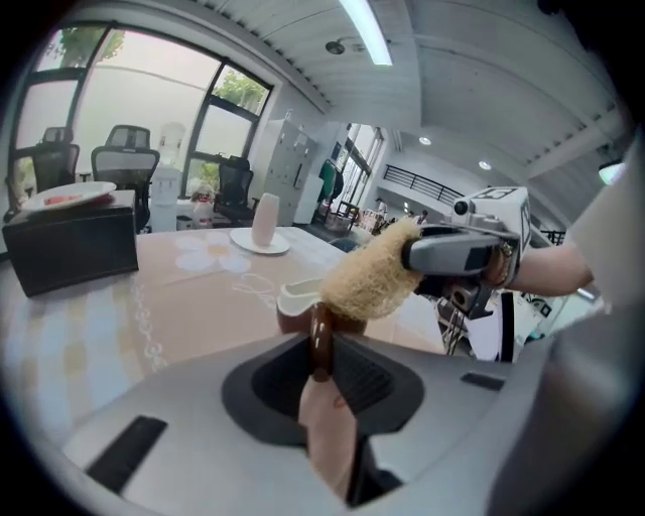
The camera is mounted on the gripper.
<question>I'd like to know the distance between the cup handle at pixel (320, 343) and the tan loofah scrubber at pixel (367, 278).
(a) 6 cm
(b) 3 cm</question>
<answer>a</answer>
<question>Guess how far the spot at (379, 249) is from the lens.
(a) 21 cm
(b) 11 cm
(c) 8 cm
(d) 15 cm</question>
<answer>b</answer>
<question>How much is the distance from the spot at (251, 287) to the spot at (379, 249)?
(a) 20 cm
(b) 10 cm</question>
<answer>a</answer>
